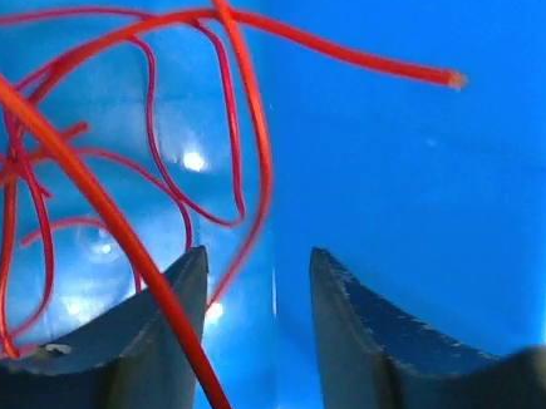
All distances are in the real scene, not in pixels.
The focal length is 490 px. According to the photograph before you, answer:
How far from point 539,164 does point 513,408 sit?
0.198 feet

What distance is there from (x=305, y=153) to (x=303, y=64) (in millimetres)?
28

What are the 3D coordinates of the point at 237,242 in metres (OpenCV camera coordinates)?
(-0.013, 0.014, 0.183)

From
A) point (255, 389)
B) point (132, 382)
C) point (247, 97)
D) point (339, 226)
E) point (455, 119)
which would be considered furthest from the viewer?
point (255, 389)

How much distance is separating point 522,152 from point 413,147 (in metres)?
0.028

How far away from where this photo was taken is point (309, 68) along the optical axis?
0.149 meters

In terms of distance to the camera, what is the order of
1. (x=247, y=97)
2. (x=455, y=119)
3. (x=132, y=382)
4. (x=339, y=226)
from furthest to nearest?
(x=247, y=97), (x=339, y=226), (x=455, y=119), (x=132, y=382)

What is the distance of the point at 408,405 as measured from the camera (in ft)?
0.194

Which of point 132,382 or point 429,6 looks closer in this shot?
point 132,382

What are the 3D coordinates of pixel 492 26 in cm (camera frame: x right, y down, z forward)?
(4.1, -3.3, 9.3)

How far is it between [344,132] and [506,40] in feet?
0.178

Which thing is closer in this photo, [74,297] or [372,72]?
[372,72]

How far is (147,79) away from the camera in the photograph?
0.505 feet

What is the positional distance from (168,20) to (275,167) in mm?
61

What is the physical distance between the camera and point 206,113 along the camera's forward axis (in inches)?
6.51

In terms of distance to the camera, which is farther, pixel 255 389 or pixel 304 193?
pixel 255 389

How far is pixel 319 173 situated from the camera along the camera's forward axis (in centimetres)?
15.3

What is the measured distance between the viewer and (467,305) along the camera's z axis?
0.110 m

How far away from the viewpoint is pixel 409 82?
0.114 m

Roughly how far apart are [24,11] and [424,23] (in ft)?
0.351

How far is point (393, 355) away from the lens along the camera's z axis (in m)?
0.071

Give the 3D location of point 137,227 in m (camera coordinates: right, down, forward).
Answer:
(-0.046, 0.008, 0.166)

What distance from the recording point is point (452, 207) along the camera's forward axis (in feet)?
0.358
